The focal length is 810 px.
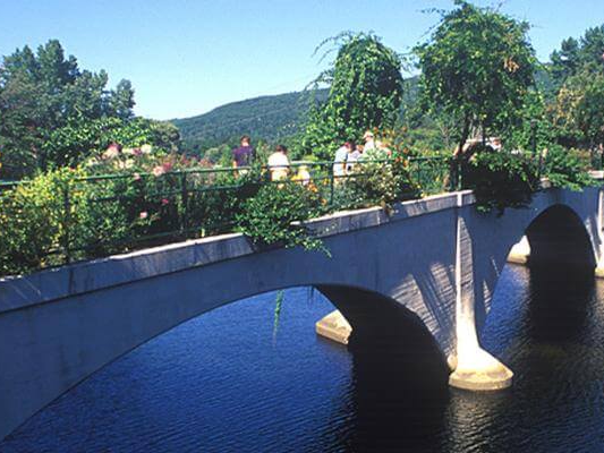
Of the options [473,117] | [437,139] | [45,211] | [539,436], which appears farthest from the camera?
[437,139]

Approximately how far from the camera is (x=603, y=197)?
4245cm

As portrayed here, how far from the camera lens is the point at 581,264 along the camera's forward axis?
42.8m

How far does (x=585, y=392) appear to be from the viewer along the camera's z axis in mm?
22144

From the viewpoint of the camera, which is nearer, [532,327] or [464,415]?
[464,415]

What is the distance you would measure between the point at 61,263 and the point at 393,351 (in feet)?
46.9

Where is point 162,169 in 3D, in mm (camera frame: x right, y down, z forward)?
(-2175, -908, 13233)

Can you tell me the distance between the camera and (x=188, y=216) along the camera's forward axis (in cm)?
1343

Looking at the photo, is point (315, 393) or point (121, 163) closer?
point (121, 163)

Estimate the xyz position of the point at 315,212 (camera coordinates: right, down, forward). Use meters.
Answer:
(0.29, -0.28, 16.00)

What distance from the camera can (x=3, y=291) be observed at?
993 centimetres

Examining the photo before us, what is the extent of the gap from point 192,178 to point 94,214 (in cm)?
321

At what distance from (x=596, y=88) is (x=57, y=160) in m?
34.1

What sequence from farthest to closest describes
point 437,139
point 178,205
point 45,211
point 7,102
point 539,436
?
point 7,102
point 437,139
point 539,436
point 178,205
point 45,211

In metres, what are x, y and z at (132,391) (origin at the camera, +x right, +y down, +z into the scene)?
(-4.54, 4.46, 22.71)

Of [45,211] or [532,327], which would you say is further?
[532,327]

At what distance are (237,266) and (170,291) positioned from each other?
5.76ft

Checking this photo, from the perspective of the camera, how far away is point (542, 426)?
1974cm

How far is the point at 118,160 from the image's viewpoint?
50.8ft

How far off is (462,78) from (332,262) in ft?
27.7

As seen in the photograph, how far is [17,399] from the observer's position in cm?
1027

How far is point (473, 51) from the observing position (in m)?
21.3

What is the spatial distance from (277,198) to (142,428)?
8212 mm
